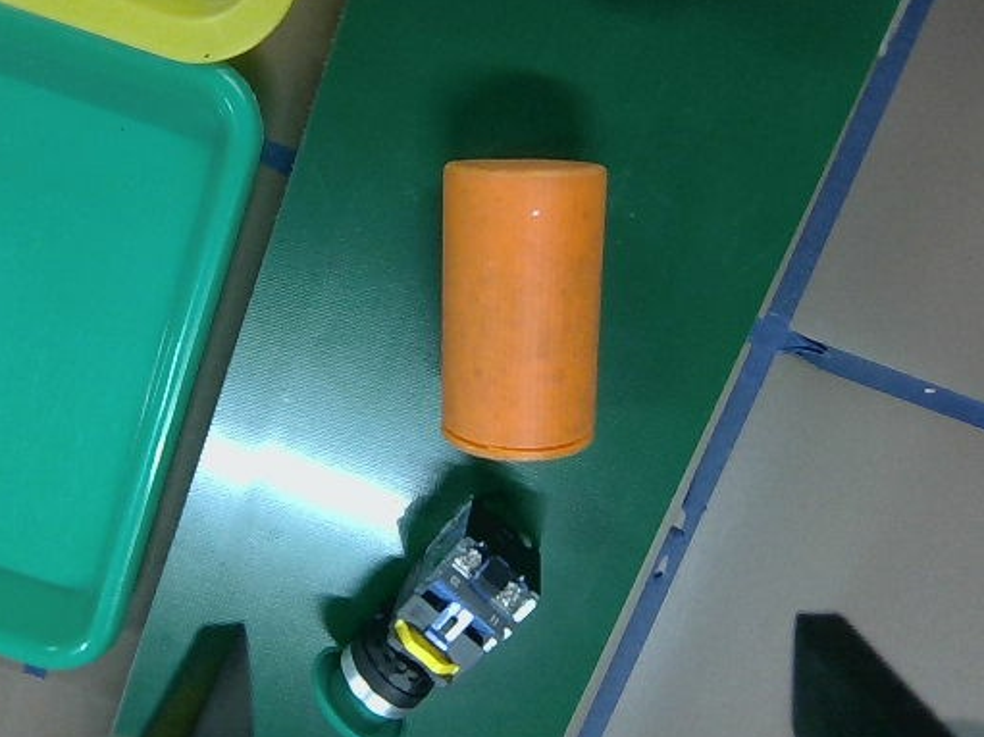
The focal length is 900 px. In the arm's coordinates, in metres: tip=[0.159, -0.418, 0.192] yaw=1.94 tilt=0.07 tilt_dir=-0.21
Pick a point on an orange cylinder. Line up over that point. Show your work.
Orange cylinder: at (524, 218)
Spot straight below the gripper: (499, 378)
Offset right in the image ≈ 0.006 m
Offset up in the image ≈ 0.070 m
Image right, in the arm's axes = (cos(yaw), sin(yaw)) = (cos(1.94), sin(1.94)) = (-0.361, 0.933)
Image up, in the arm's axes = (-sin(yaw), cos(yaw)) = (-0.933, -0.361)
Move = offset right * image right + offset up * image up = 0.006 * (-0.361, 0.933) + 0.070 * (-0.933, -0.361) = (-0.067, -0.020) m
New position = tip + move = (0.159, -0.418) + (-0.067, -0.020) = (0.092, -0.438) m
Length of the move = sqrt((-0.067)^2 + (-0.020)^2) = 0.070 m
Lined up to begin with (within 0.02 m)? 0.070 >= 0.02, so no
